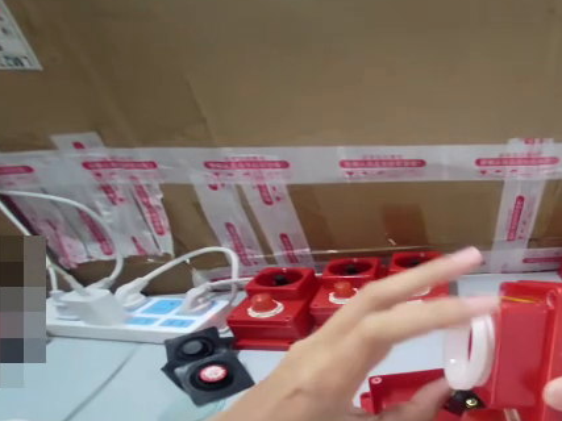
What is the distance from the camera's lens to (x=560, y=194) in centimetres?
40.3

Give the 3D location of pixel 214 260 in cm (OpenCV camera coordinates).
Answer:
(-8.0, 8.2, 56.8)

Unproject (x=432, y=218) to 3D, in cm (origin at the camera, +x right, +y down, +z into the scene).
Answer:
(16.2, 0.4, 46.0)

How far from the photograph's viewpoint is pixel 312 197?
47.8cm

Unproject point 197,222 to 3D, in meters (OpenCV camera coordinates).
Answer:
(-0.088, 0.021, 0.539)

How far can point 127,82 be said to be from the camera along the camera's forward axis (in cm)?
48.3

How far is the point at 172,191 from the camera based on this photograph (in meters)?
0.53

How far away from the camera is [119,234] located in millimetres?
587

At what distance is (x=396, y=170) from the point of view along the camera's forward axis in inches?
17.04

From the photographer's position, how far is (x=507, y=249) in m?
0.47

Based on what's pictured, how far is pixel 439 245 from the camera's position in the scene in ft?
1.57

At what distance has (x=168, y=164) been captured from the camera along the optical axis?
1.675 feet
